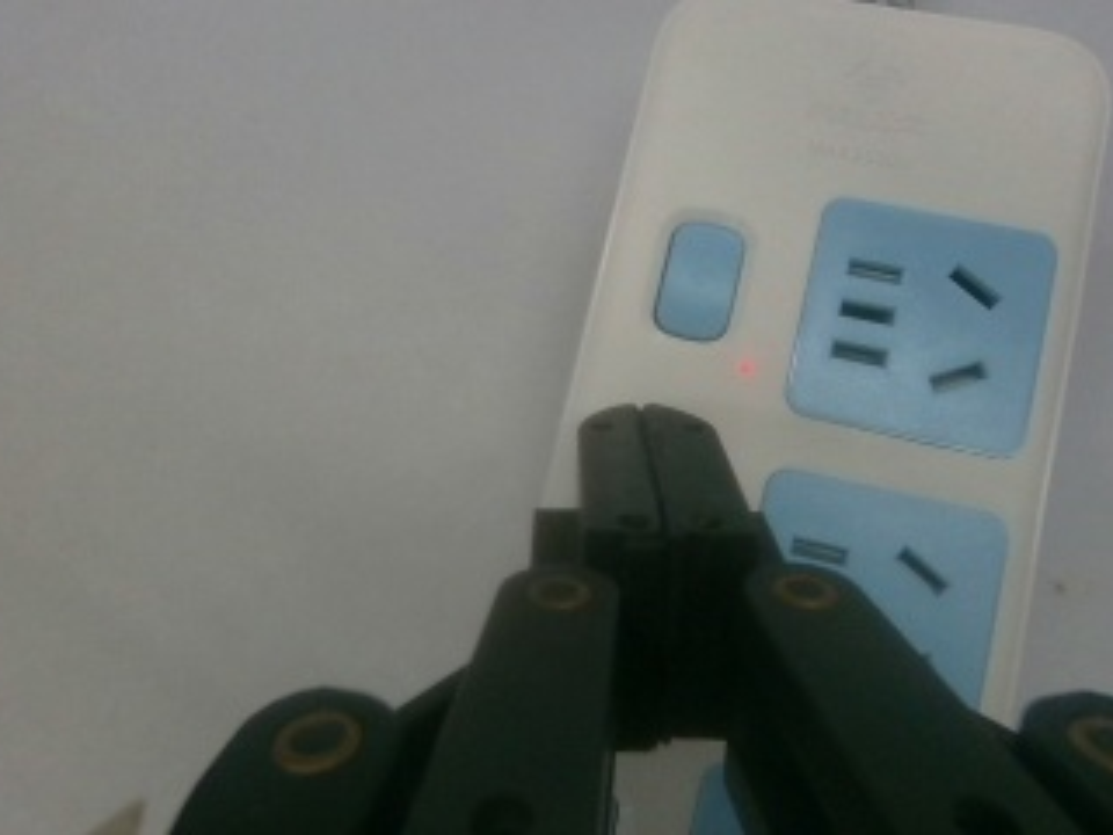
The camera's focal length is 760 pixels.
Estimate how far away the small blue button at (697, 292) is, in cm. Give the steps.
True size ≈ 1.9 cm
Edges: (687, 339), (712, 223)
Size in the image = √((712 − 687)² + (339 − 223)²) = 119 px
Distance from the camera = focal length × true size ÷ size in the image = 760 × 1.9 ÷ 119 = 12.1 cm
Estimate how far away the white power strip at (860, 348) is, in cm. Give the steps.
True size ≈ 7.0 cm
Edges: (593, 304), (1063, 382)
Size in the image = √((1063 − 593)² + (382 − 304)²) = 476 px
Distance from the camera = focal length × true size ÷ size in the image = 760 × 7.0 ÷ 476 = 11.2 cm
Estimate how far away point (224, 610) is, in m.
0.15
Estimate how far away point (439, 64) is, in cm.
15.7
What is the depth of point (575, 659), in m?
0.06
